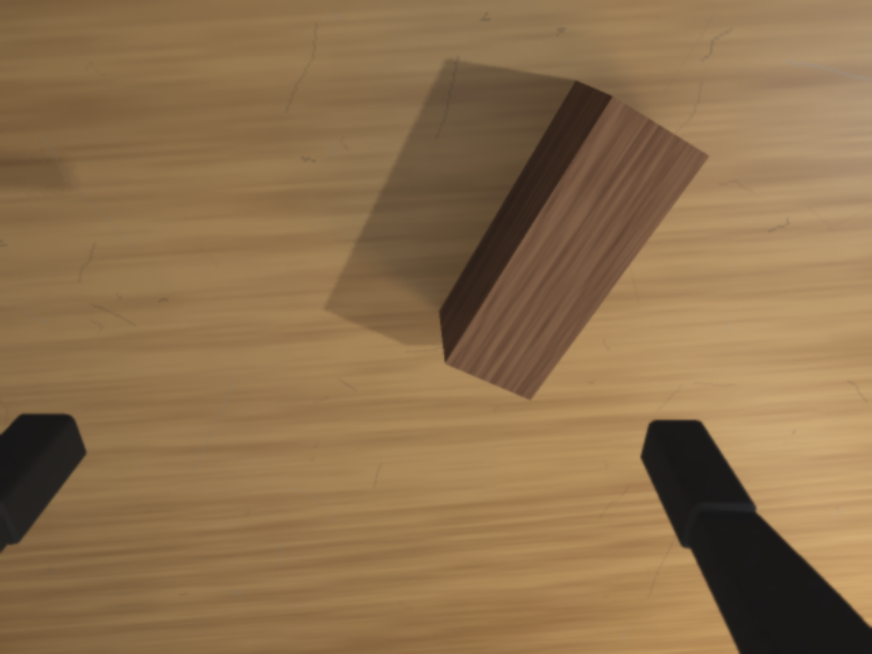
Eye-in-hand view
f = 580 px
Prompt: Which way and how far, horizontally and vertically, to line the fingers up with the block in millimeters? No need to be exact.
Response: right by 50 / up by 2

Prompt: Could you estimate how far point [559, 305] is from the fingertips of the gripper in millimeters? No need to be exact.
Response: 101

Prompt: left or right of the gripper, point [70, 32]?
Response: left

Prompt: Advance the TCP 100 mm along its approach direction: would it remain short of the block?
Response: No

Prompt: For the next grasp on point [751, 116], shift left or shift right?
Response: right

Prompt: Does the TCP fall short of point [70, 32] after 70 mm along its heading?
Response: Yes

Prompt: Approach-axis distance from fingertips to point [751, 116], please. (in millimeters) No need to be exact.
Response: 126

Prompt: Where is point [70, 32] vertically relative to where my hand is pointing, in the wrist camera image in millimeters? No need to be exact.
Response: up by 55

